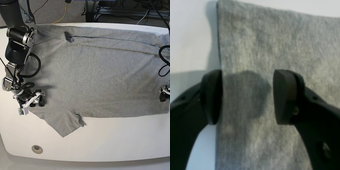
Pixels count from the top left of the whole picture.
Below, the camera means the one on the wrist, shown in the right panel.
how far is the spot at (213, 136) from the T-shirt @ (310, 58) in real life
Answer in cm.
13.2 cm
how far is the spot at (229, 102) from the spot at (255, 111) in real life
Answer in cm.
2.6 cm
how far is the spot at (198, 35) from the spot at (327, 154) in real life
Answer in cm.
14.4 cm
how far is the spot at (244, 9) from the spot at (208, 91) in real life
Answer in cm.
10.4 cm
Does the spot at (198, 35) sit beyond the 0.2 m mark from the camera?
no
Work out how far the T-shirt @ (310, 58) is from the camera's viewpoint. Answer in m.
0.149 m
